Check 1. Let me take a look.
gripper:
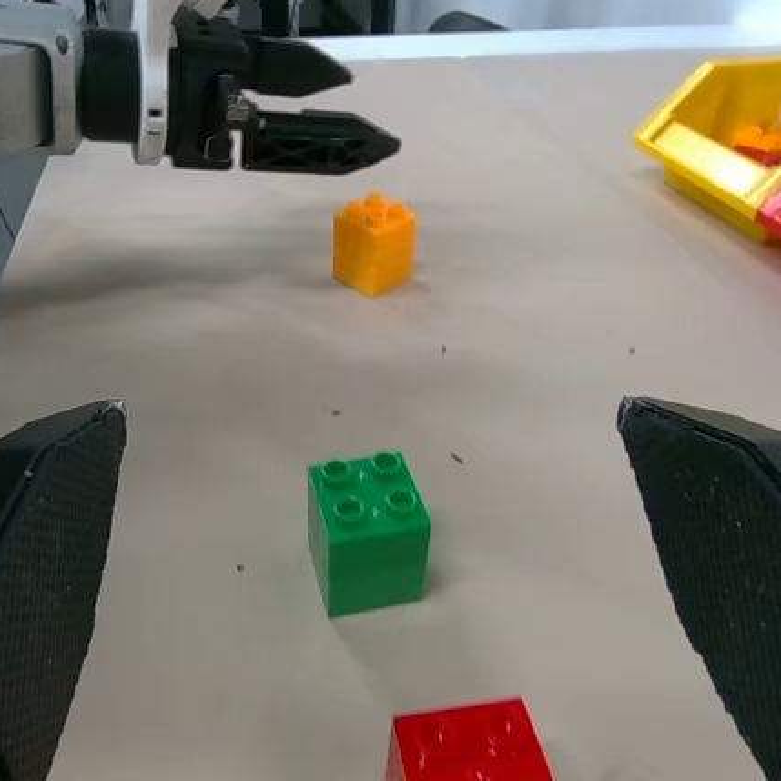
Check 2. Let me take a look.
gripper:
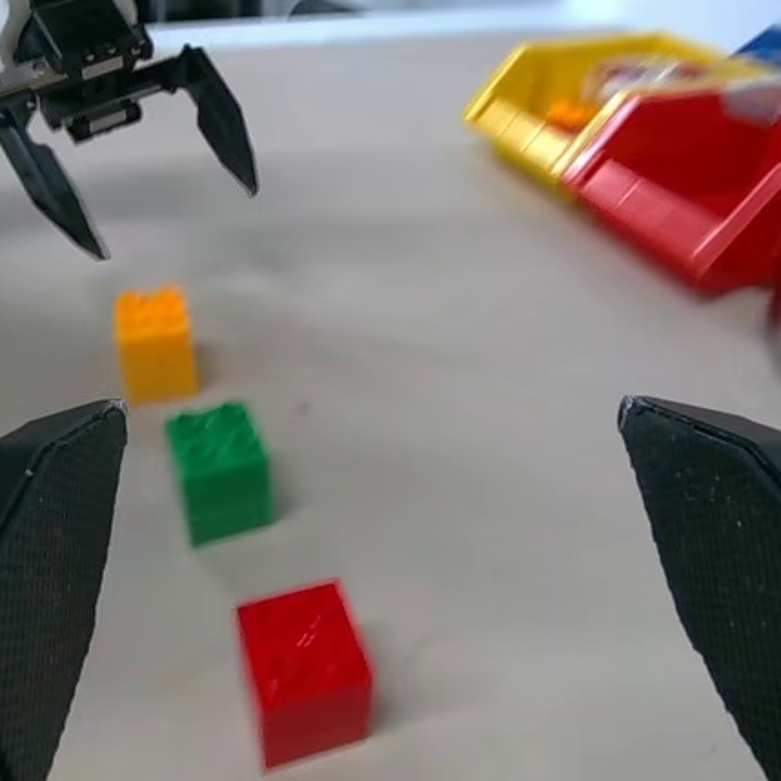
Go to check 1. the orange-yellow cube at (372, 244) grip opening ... 1.7 inches
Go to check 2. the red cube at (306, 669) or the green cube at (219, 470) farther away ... the green cube
